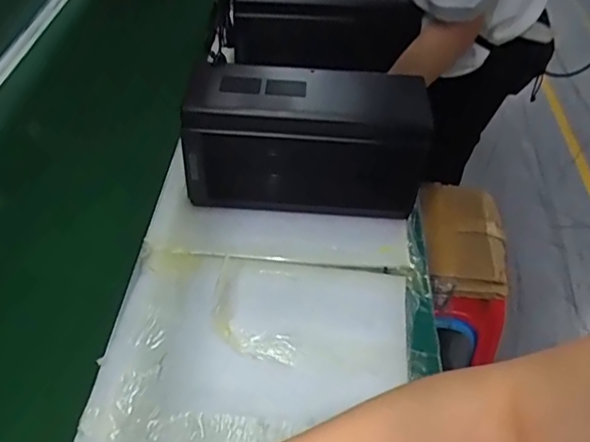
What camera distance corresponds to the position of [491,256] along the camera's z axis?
1.194 meters

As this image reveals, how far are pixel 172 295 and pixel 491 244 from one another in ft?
2.347

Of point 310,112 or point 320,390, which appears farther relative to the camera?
point 310,112

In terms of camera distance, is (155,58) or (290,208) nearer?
(290,208)

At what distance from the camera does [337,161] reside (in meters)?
0.811

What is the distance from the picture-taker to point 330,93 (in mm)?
791

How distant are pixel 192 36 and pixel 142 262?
2.199ft

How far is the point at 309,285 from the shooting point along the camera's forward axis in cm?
79.9

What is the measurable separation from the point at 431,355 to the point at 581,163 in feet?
5.297

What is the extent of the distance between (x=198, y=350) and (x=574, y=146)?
181.8 cm

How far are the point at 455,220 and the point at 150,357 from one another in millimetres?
702

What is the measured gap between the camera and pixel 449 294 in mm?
1117

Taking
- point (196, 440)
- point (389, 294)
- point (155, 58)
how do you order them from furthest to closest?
point (155, 58), point (389, 294), point (196, 440)

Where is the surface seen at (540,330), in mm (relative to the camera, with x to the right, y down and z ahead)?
(720, 322, 1664)

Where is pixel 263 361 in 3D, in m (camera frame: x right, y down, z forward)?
(-0.040, 0.178, 0.719)

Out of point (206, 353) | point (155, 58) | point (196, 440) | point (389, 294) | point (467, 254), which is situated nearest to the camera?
point (196, 440)

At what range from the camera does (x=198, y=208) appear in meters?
0.903

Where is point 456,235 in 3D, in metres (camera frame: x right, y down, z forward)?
(0.336, 0.030, 1.179)

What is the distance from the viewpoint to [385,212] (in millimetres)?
887

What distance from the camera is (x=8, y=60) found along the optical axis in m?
1.227

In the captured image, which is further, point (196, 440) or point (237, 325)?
point (237, 325)

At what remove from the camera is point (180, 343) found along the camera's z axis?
2.406ft

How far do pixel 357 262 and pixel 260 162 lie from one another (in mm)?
207
